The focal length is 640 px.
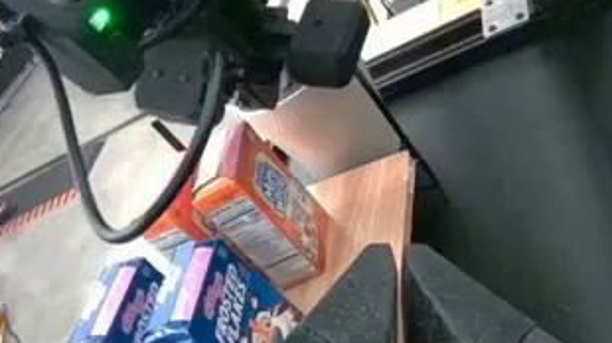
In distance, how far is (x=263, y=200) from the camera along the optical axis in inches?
19.34

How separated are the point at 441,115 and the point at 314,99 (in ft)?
0.51

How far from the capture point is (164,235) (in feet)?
1.65

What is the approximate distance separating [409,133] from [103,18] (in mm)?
400

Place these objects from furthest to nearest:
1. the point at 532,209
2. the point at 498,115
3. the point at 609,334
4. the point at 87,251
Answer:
the point at 87,251
the point at 498,115
the point at 532,209
the point at 609,334

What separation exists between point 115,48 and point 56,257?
3050 millimetres

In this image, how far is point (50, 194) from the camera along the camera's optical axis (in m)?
3.75

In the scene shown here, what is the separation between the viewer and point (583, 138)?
513mm

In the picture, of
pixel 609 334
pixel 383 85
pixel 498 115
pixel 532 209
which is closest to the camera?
pixel 609 334

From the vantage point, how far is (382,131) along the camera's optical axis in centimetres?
58.4

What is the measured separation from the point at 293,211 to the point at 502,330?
0.45 meters

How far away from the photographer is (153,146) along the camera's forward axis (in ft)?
11.02

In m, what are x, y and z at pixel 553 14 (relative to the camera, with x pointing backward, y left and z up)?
(-0.628, -0.250, 0.158)

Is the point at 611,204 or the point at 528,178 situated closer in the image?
the point at 611,204

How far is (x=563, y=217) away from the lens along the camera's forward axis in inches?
18.64

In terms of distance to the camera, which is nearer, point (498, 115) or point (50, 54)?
point (50, 54)

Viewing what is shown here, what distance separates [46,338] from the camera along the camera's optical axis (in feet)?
8.72

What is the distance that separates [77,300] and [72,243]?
0.49 m

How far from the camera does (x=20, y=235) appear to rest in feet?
11.80

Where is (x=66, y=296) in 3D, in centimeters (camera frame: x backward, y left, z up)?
(-279.3, 102.1, -53.5)

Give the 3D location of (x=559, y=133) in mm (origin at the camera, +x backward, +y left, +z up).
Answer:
(-532, -216, 33)

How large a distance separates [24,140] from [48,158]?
2.429 feet

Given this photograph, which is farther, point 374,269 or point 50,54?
point 50,54
